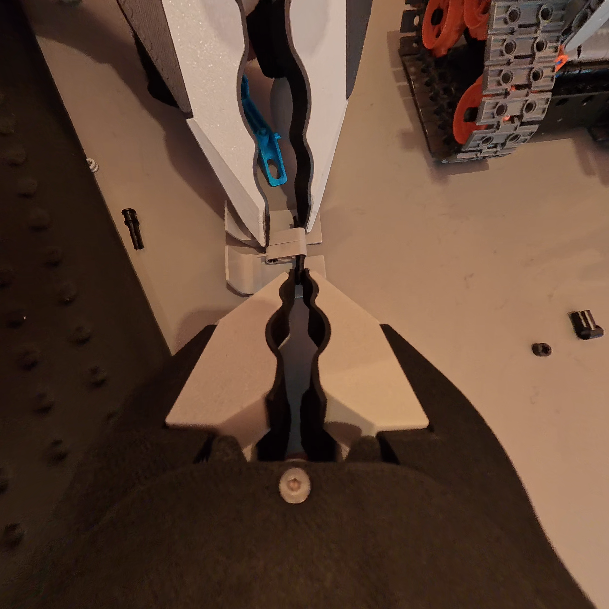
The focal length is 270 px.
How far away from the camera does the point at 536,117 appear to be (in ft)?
0.472

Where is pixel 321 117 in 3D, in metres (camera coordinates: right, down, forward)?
(0.007, -0.084, 0.120)

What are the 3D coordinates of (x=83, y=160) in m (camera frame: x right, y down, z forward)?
(-0.135, -0.088, 0.160)

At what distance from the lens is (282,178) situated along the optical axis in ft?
0.551

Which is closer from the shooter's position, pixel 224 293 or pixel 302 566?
pixel 302 566

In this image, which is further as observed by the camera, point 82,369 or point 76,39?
point 76,39

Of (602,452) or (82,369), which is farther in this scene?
(602,452)

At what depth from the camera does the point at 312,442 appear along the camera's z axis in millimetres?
138

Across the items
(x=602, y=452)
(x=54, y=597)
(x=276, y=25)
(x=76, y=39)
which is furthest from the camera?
(x=76, y=39)

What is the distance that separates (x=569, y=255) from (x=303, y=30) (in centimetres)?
19.2

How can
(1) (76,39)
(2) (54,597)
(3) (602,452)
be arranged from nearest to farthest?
(2) (54,597)
(3) (602,452)
(1) (76,39)

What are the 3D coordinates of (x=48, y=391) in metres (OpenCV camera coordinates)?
(-0.114, 0.038, 0.118)

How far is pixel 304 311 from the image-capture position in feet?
0.503

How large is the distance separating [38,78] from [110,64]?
45mm

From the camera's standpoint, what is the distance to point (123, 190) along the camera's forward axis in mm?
163

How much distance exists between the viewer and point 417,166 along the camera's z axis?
0.588ft

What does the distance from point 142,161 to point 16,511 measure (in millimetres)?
185

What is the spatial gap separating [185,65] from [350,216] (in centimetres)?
10.8

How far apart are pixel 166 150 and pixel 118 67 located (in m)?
0.079

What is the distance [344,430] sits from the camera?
0.071 meters

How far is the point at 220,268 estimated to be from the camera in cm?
15.6

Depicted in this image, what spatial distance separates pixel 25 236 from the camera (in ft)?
0.437

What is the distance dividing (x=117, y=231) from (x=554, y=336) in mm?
259
